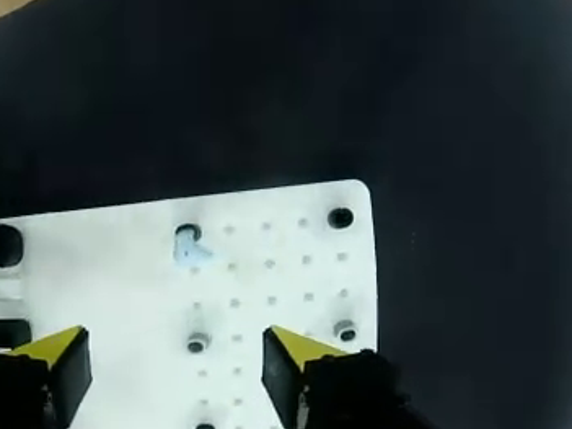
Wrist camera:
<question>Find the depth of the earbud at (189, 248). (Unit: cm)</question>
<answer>17.1 cm</answer>
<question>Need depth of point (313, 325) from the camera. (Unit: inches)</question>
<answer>7.0 in</answer>
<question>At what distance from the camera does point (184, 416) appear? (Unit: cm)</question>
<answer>17.3 cm</answer>
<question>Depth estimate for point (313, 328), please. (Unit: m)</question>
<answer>0.179 m</answer>
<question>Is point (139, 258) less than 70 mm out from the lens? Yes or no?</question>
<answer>no</answer>
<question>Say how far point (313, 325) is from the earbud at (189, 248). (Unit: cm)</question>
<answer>7.8 cm</answer>
